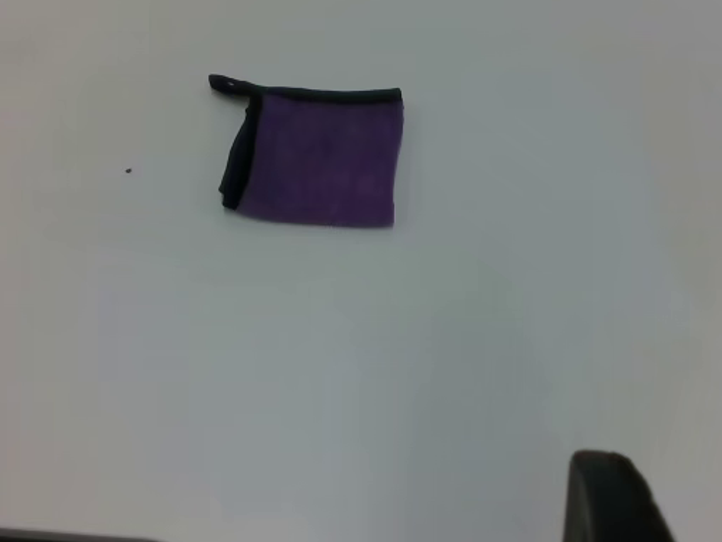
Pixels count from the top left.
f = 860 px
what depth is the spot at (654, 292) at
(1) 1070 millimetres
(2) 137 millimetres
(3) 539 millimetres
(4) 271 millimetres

(3)

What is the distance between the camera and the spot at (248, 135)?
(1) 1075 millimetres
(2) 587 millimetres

(2)

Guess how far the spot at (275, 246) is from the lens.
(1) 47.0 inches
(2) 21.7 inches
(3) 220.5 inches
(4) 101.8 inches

(2)

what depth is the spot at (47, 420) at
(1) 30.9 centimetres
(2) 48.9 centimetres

(2)

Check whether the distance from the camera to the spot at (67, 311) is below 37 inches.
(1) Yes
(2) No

(1)

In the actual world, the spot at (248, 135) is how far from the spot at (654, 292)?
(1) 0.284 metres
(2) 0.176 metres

(1)

